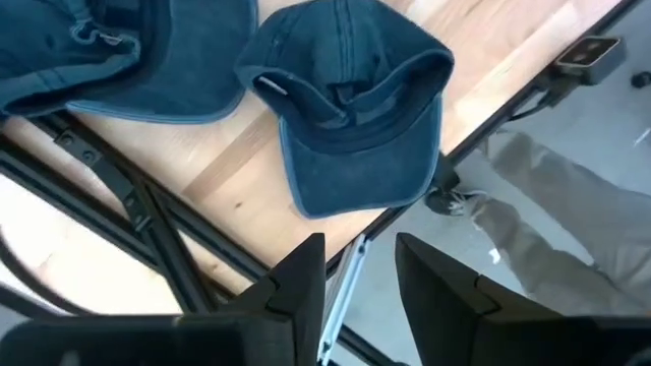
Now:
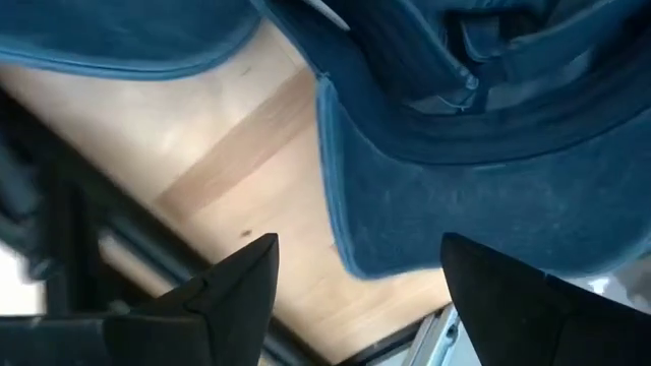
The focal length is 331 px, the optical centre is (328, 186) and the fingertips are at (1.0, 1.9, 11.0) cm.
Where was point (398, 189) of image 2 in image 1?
[320, 168]
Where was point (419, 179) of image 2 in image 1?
[330, 161]
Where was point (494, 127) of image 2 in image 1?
[362, 132]
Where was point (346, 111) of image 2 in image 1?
[291, 131]
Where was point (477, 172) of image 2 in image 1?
[356, 155]
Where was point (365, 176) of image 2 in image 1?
[303, 162]
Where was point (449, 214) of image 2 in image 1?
[347, 179]
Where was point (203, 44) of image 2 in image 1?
[221, 105]
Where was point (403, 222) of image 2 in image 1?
[325, 185]
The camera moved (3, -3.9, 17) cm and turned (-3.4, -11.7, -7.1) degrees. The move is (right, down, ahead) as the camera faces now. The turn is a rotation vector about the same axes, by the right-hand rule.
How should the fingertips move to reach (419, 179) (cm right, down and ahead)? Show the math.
Match in image 1: (330, 161)
Lens distortion: small
With the camera's turn undone = (330, 161) rotated by (3.4, 11.7, 7.1) degrees = (403, 145)
Parallax in y = 145 - 179 = -34 px
Pixels from centre = 145 - 186 = -41 px
Depth = (focal length × move down - pixels from centre × move ahead) / parallax = (331 × (-3.9) - (-41) × 17) / (-34) = (-1290.9 - (-697)) / (-34) = -593.9 / (-34) = 17.5 cm
Right of the camera = (x - centre x) × depth / focal length = (419 - 328) × 17.5 / 331 = 4.8 cm
Down from the camera = (y - centre y) × depth / focal length = (179 - 186) × 17.5 / 331 = -0.4 cm
Offset = (right, down, depth) - fingertips = (4.8, -0.4, 17.5) - (1.0, 1.9, 11.0) = (3.8, -2.3, 6.5) cm
Would the fingertips close on that exact spot? no
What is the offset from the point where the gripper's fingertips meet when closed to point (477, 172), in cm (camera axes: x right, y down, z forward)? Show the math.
Match in image 1: (356, 155)
Lens distortion: small
With the camera's turn undone = (356, 155) rotated by (3.4, 11.7, 7.1) degrees = (432, 142)
Parallax in x = 432 - 477 = -45 px
Pixels from centre = 432 - 328 = 104 px
Depth = (focal length × move right - pixels from centre × move ahead) / parallax = (331 × 3 - 104 × 17) / (-45) = (993 - 1768) / (-45) = -775 / (-45) = 17.2 cm
Right of the camera = (x - centre x) × depth / focal length = (477 - 328) × 17.2 / 331 = 7.7 cm
Down from the camera = (y - centre y) × depth / focal length = (172 - 186) × 17.2 / 331 = -0.7 cm
Offset = (right, down, depth) - fingertips = (7.7, -0.7, 17.2) - (1.0, 1.9, 11.0) = (6.7, -2.6, 6.2) cm
Would the fingertips close on that exact spot? no
